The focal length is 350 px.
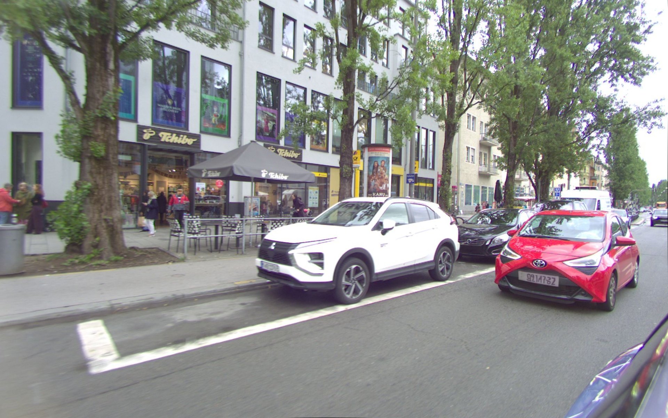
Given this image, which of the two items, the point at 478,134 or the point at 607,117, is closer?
the point at 607,117

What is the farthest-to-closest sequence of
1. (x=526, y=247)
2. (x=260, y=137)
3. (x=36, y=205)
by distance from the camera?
(x=260, y=137) > (x=36, y=205) > (x=526, y=247)

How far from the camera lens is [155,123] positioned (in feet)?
48.8

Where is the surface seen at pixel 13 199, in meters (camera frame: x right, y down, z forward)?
(-10.61, -0.17, 11.57)

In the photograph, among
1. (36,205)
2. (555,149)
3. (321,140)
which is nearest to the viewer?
(36,205)

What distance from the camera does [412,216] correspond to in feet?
24.5

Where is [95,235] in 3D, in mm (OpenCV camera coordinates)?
(-5182, 651, 7632)

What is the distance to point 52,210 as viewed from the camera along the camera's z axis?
7125 millimetres

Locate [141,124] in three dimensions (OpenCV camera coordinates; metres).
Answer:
(-7.87, -3.25, 14.49)

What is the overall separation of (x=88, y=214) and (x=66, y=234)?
561 mm

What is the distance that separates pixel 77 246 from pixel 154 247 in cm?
230

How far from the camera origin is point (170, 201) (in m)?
13.6

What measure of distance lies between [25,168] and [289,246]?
14.8 metres

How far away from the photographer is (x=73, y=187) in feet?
25.6

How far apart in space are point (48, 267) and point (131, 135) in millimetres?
8859

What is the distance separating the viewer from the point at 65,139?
7347 millimetres

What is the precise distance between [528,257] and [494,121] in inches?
871

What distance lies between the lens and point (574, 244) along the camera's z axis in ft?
17.4

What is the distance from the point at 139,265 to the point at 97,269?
76cm

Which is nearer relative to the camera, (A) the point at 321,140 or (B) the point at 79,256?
(B) the point at 79,256

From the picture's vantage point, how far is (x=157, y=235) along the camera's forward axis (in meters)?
12.2

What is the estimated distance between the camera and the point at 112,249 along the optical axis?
7.86 m

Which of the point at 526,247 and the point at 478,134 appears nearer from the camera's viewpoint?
the point at 526,247
